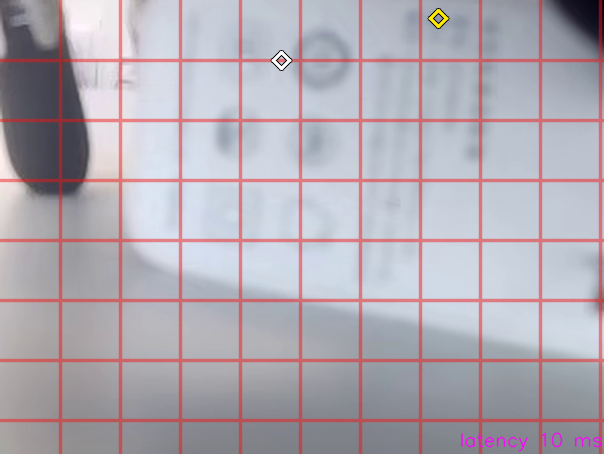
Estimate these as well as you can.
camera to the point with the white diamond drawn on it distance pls Roughly 9.1 cm from the viewpoint.
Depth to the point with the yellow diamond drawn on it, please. Approximately 8.5 cm.
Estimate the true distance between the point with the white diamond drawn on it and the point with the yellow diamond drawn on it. Around 1.7 cm.
